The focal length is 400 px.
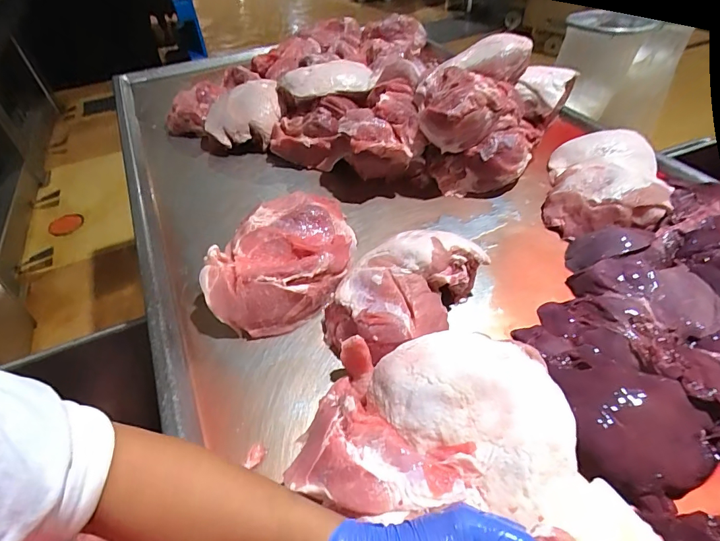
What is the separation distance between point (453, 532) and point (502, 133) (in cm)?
75.6

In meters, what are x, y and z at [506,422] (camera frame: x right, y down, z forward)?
(0.160, 0.166, 0.442)

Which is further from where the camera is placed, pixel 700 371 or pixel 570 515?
pixel 700 371

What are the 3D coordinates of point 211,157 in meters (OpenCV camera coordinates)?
(-0.378, -0.289, 1.031)

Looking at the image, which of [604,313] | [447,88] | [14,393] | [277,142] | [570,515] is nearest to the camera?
[14,393]

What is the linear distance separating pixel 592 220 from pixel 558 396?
420 millimetres

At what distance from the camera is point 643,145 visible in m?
0.847

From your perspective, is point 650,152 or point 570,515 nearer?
point 570,515

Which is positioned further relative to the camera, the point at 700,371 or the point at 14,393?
the point at 700,371

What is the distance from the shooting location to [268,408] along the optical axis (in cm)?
57.2

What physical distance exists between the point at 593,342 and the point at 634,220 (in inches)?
11.11

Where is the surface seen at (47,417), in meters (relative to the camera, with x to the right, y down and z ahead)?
(-0.210, 0.099, 0.272)

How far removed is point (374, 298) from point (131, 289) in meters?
1.657

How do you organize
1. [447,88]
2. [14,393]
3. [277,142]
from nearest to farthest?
[14,393]
[447,88]
[277,142]

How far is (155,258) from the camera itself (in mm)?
788

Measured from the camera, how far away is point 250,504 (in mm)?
304

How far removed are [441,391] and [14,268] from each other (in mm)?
2178

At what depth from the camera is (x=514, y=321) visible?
0.647m

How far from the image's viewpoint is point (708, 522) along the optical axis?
1.428 ft

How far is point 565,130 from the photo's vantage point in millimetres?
1125

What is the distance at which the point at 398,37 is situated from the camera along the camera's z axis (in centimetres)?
132.6

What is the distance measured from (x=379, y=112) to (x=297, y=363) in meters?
0.525

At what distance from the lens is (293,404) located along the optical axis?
0.575 m
